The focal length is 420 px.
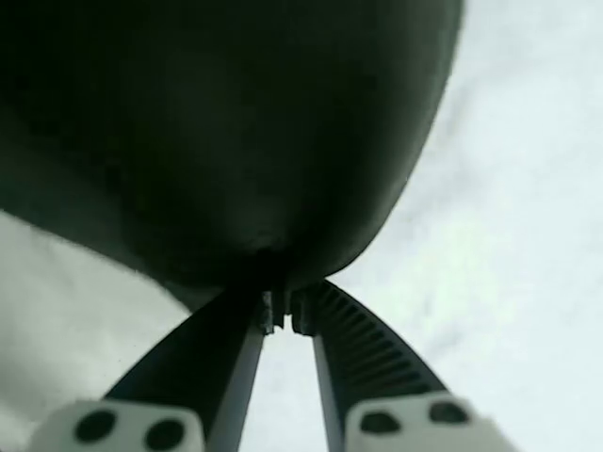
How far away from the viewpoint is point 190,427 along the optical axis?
7.1 cm

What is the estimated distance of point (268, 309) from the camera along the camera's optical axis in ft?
0.393

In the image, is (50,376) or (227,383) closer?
(227,383)

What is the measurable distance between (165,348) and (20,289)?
9.5cm

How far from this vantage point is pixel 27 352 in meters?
0.179

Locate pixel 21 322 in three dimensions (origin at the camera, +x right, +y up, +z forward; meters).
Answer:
(-0.114, -0.038, 0.167)

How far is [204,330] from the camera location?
10.3cm

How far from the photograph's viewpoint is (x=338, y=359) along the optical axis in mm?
96

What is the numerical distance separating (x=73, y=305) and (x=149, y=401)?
9.9 centimetres

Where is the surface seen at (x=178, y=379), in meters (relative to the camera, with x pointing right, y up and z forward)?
(-0.027, -0.031, 0.087)

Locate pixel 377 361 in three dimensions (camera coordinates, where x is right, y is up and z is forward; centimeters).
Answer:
(1.5, -3.0, 9.5)

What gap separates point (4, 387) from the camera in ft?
0.649

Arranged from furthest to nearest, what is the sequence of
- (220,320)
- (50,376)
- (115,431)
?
(50,376) > (220,320) > (115,431)

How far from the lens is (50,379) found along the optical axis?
188 millimetres

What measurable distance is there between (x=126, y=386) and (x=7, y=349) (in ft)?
0.441

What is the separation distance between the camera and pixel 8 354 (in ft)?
0.595

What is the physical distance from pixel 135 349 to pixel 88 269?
0.137 feet

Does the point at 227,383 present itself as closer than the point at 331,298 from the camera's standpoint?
Yes

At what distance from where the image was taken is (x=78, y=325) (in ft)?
0.545

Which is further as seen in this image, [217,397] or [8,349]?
[8,349]

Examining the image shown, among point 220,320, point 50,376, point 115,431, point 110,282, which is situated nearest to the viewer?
point 115,431

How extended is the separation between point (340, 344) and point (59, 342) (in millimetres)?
130
